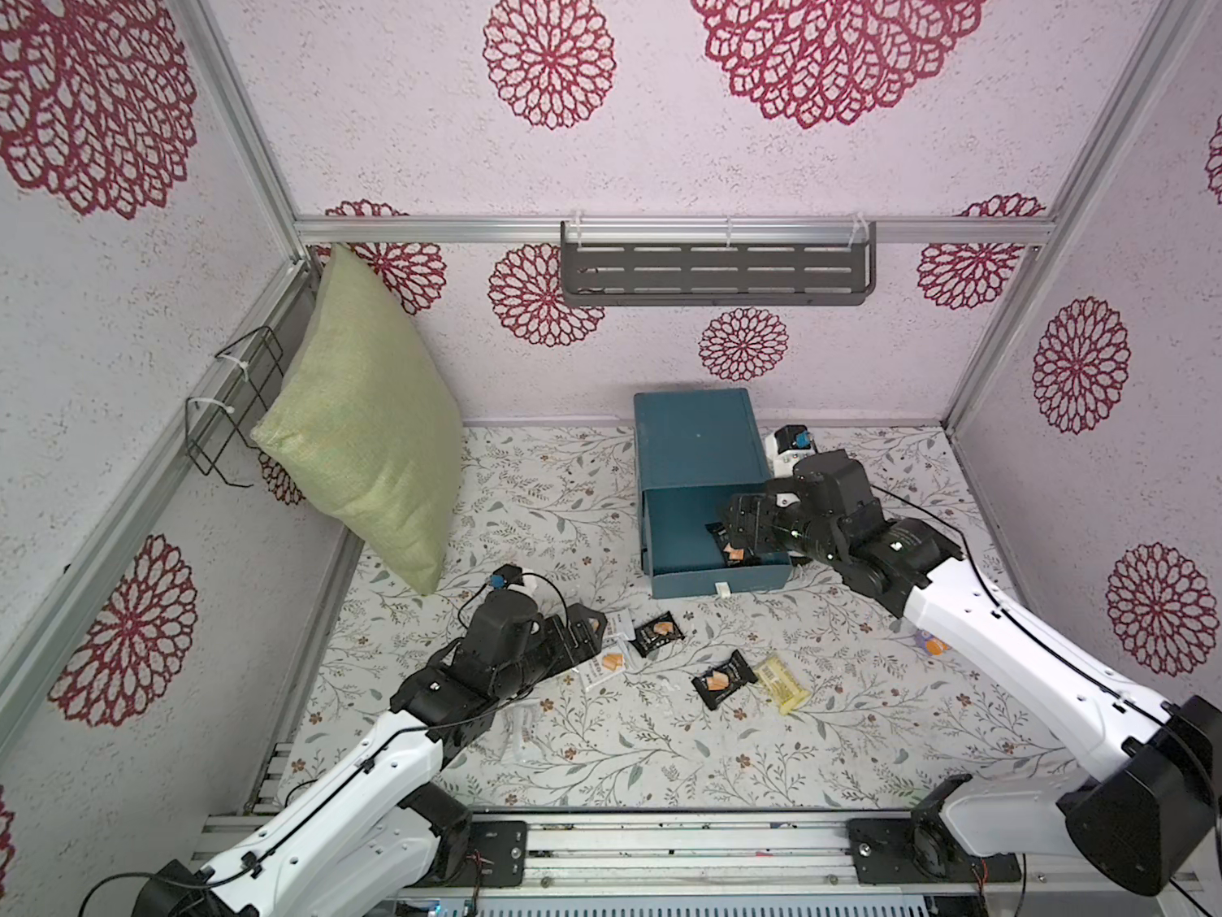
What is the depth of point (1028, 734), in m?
0.86
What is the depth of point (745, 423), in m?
0.93
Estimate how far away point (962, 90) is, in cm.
82.4
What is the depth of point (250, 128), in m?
0.83
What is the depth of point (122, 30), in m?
0.65
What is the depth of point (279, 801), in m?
0.80
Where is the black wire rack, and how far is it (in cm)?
(221, 431), 77.0 cm
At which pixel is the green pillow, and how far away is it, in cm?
(383, 465), 85.9 cm
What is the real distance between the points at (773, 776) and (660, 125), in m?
0.91
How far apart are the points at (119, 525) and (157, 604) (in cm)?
13.2
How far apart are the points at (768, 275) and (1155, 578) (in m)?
0.68
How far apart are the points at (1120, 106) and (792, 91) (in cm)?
44.0
